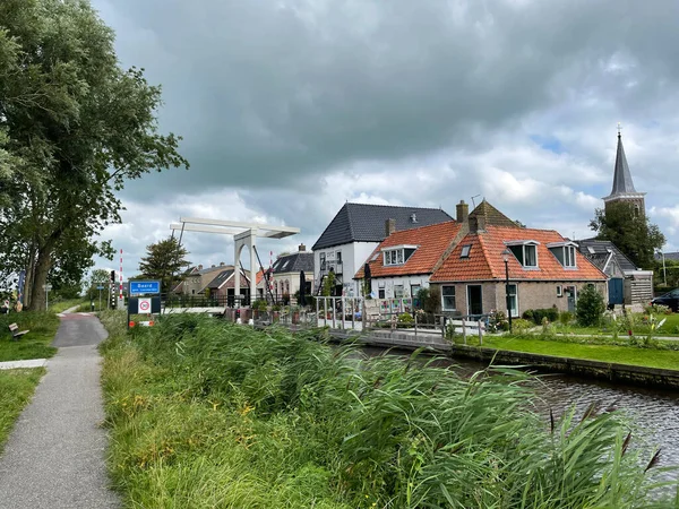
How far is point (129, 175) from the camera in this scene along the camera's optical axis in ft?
62.8

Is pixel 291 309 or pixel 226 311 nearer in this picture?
pixel 291 309

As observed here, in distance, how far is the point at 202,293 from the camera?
62156 mm

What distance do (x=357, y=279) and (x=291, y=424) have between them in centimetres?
2775

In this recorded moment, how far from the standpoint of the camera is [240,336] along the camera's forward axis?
8.60m

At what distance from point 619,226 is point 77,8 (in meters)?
52.0

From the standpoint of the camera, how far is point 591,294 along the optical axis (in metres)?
18.5

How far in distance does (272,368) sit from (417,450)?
3219mm

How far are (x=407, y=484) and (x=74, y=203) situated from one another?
17446mm

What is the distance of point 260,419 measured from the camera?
18.3ft

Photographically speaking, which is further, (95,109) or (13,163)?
(95,109)

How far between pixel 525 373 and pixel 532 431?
505 millimetres

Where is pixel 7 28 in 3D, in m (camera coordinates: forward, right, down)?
(10.79, -7.27, -4.94)

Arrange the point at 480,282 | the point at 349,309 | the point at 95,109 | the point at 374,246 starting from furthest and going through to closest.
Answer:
the point at 374,246 > the point at 349,309 > the point at 480,282 > the point at 95,109

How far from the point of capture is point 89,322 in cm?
2528

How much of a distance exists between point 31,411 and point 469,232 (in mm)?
21902

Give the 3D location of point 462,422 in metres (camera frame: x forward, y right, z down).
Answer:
(3.94, 0.98, 1.34)

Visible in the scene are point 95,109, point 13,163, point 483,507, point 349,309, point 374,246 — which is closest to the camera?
point 483,507

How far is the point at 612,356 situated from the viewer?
41.9 feet

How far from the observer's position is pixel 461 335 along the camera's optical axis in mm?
17359

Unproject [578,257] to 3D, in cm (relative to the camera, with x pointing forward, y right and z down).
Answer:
(2655, 1289, 15)

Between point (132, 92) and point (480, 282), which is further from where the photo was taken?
point (480, 282)

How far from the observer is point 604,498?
9.42 feet
